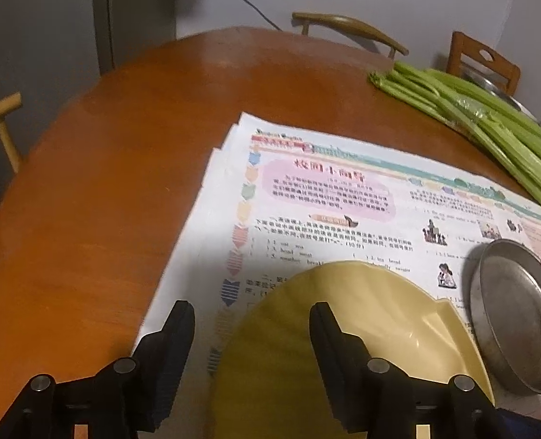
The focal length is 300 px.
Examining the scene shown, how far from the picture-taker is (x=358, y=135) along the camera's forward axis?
0.955 ft

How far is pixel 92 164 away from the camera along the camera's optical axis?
20.6 centimetres

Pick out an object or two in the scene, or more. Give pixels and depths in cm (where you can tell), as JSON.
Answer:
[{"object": "round wooden table", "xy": [106, 173], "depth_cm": 20.1}, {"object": "yellow shell-shaped plate", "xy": [284, 384], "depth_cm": 11.7}, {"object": "metal plate", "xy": [520, 317]}]

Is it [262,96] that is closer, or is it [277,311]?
[277,311]

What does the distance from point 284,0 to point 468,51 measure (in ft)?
2.631

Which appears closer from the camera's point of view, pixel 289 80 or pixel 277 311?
pixel 277 311

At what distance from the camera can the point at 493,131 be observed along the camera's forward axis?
0.318m

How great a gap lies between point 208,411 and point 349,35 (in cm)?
139.3

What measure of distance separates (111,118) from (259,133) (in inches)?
5.83

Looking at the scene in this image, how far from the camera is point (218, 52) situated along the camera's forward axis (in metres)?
0.405

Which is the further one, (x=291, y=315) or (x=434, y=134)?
(x=434, y=134)

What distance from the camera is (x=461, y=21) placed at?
950mm

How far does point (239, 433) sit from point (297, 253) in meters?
0.112

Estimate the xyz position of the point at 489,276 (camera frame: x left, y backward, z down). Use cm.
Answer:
(-18.4, -19.4, 4.5)

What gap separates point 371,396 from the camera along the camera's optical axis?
0.067 meters

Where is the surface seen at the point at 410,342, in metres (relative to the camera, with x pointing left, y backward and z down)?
(-0.079, -0.143, 0.068)

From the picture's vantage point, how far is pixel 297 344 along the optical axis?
0.420 ft

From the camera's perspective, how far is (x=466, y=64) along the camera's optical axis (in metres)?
0.949
